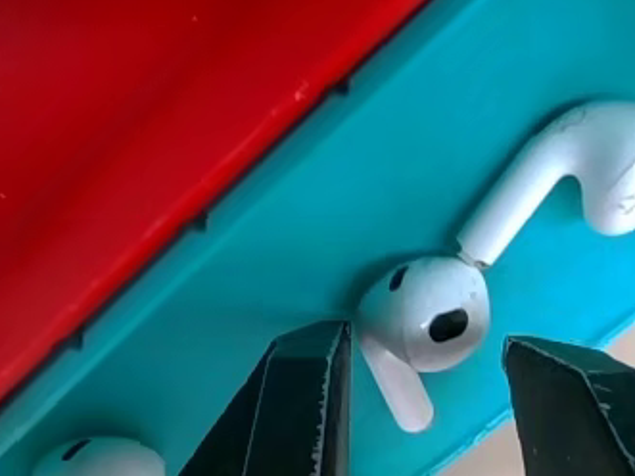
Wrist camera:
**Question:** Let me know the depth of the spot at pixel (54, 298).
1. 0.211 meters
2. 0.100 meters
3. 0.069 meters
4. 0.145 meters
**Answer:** 3.

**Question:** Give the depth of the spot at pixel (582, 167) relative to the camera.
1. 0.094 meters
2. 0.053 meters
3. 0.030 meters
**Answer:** 1.

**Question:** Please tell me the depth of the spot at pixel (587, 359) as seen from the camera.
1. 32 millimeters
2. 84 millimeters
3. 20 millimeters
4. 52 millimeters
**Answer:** 2.

